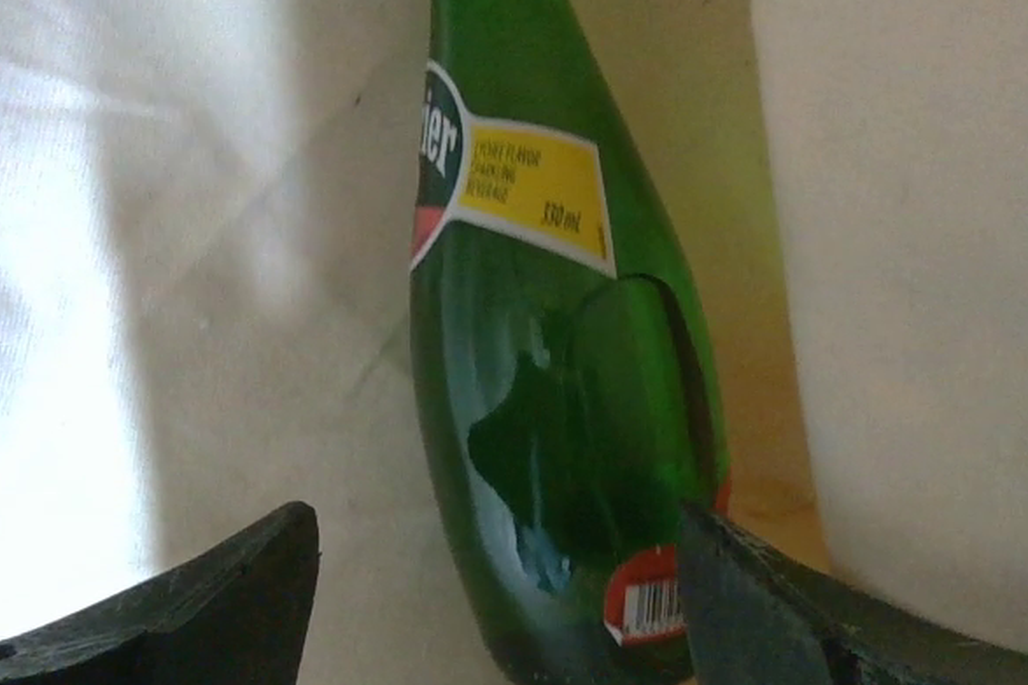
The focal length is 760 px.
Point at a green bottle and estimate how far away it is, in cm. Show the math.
Pixel: (566, 386)
Opposite edges: (412, 340), (698, 300)
Size in pixels = √((698 − 412)² + (340 − 300)²) = 289 px
Real size ≈ 5.7 cm
Depth = focal length × real size ÷ size in pixels = 760 × 5.7 ÷ 289 = 15.0 cm
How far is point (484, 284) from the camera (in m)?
0.14
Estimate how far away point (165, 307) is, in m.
0.16
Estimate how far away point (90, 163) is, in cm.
14.8
